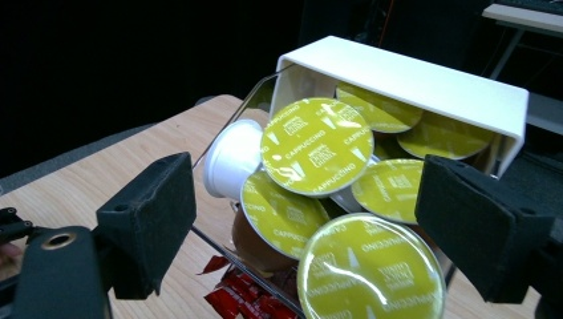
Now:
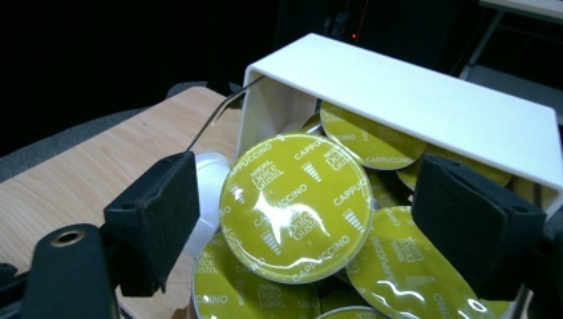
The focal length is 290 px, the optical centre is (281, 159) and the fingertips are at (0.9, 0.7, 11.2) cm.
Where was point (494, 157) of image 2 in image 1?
[476, 118]
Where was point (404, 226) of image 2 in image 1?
[399, 170]
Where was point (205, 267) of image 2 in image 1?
[249, 189]
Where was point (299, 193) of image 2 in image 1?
[319, 136]
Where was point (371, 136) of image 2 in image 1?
[376, 108]
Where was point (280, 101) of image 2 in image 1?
[304, 87]
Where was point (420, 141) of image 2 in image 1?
[417, 111]
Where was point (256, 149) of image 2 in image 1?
[288, 109]
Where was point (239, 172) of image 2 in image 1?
[275, 124]
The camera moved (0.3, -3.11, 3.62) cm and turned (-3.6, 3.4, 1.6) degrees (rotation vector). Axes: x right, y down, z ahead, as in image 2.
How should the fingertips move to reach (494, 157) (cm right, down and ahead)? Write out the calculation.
Match in image 1: (476, 118)
Lens distortion: small
With the camera's turn undone = (476, 118) rotated by (3.6, -3.4, -1.6) degrees = (453, 96)
Disparity in y = 96 − 157 = -61 px
Pixels from centre = 96 − 159 = -63 px
Depth = (focal length × move down − pixels from centre × move ahead) ÷ disparity = (290 × (-3.11) − (-63) × 3.62) ÷ (-61) = (-901.9 − (-228.06)) ÷ (-61) = -673.84 ÷ (-61) = 11.0 cm
Right of the camera = (x − centre x) × depth ÷ focal length = (494 − 281) × 11.0 ÷ 290 = 8.1 cm
Down from the camera = (y − centre y) × depth ÷ focal length = (157 − 159) × 11.0 ÷ 290 = -0.1 cm
From the fingertips = (right, down, depth) − fingertips = (8.1, -0.1, 11.0) − (0.9, 0.7, 11.2) = (7.2, -0.8, -0.2) cm
Is that point where the fingertips would close? no
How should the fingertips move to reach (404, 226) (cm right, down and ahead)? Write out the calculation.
Match in image 1: (399, 170)
Lens distortion: small
With the camera's turn undone = (399, 170) rotated by (3.6, -3.4, -1.6) degrees = (379, 149)
Disparity in y = 149 − 226 = -77 px
Pixels from centre = 149 − 159 = -10 px
Depth = (focal length × move down − pixels from centre × move ahead) ÷ disparity = (290 × (-3.11) − (-10) × 3.62) ÷ (-77) = (-901.9 − (-36.2)) ÷ (-77) = -865.7 ÷ (-77) = 11.2 cm
Right of the camera = (x − centre x) × depth ÷ focal length = (404 − 281) × 11.2 ÷ 290 = 4.8 cm
Down from the camera = (y − centre y) × depth ÷ focal length = (226 − 159) × 11.2 ÷ 290 = 2.6 cm
From the fingertips = (right, down, depth) − fingertips = (4.8, 2.6, 11.2) − (0.9, 0.7, 11.2) = (3.9, 1.9, 0.0) cm
Is that point where the fingertips would close? no
